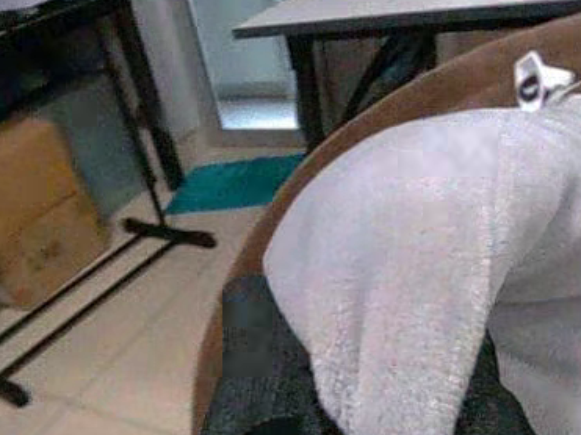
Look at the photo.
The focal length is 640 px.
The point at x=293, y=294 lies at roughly 2.8 in from the camera.
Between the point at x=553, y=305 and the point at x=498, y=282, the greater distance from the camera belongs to the point at x=553, y=305.
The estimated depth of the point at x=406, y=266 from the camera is 2.5 in.
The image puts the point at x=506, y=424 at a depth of 2.4 in.
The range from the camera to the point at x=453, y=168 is 2.8 in.
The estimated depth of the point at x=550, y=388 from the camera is 4.2 in.
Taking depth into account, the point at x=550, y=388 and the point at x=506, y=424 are 2.1 in apart.
